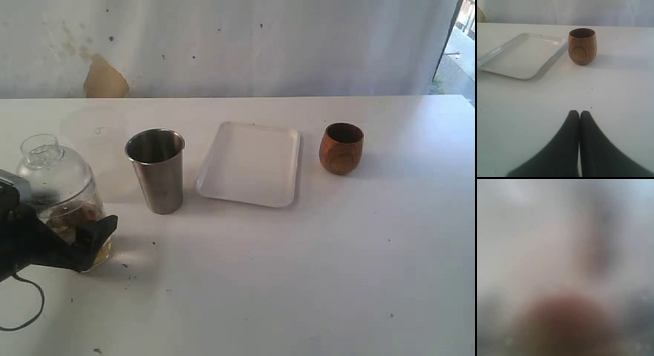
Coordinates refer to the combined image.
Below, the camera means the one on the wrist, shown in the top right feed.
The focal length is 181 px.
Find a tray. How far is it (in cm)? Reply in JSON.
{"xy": [518, 55], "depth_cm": 54.1}
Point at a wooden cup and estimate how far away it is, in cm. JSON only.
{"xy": [582, 46], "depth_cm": 44.3}
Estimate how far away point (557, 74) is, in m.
0.452
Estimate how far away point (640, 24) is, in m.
0.743
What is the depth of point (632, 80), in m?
0.419
